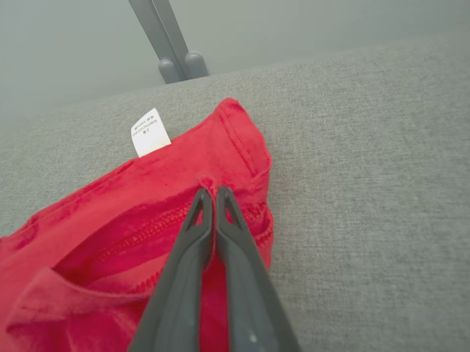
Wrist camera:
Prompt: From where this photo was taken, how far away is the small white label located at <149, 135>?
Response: 7 in or so.

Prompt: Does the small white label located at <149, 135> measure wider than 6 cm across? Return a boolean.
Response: false

